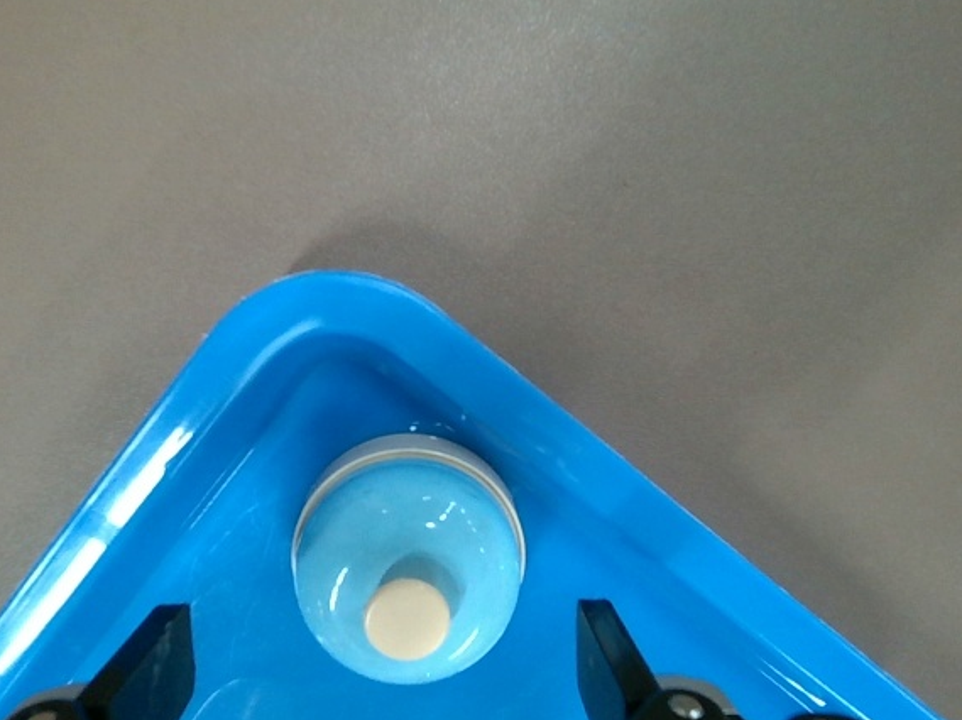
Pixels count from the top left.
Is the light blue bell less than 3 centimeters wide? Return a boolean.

False

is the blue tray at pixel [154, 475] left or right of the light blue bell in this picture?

left

